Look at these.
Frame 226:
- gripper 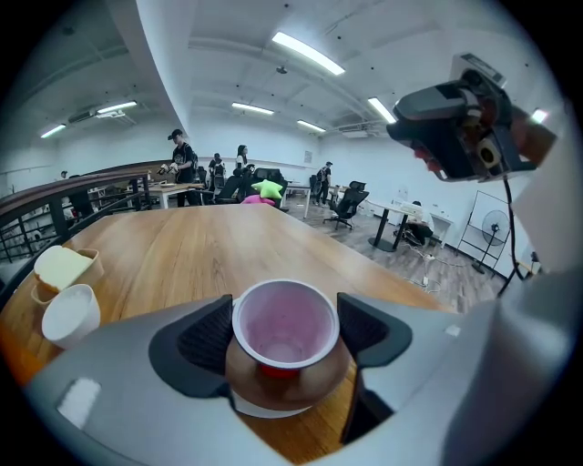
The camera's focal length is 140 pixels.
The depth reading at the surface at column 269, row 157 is 5.24m.
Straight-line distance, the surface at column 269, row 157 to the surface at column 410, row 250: 5.59m.
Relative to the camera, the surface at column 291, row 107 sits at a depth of 3.67m.
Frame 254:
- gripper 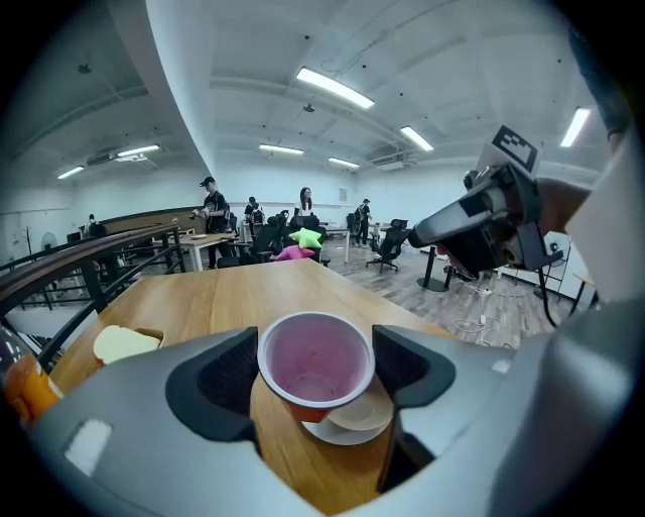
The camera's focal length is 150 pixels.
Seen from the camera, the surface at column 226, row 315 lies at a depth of 0.38m.
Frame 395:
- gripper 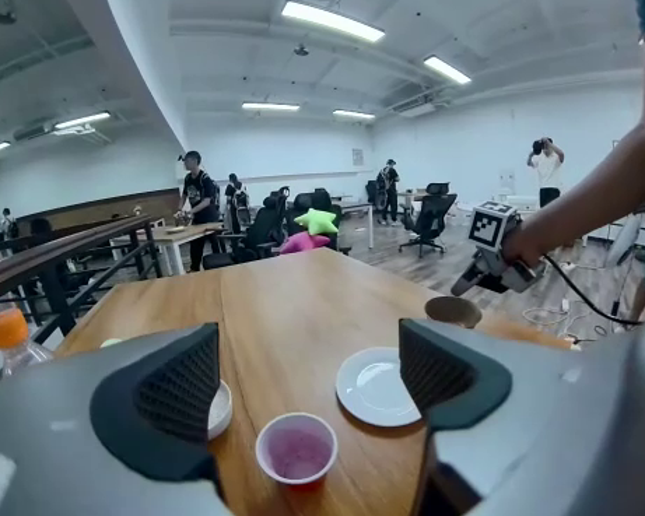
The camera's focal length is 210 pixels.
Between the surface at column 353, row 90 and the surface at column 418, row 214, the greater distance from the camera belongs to the surface at column 353, row 90.
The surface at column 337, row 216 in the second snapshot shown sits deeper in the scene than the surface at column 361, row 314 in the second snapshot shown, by 6.22m.
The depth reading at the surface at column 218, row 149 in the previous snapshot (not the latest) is 3.56m.
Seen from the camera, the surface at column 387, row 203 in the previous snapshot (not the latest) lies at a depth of 5.23m.
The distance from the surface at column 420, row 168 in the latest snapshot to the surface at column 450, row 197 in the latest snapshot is 3.22m.
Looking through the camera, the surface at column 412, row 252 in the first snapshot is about 2.09m away.
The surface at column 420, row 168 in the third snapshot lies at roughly 5.08m from the camera.
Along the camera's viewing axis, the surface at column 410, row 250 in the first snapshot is 2.17m out.
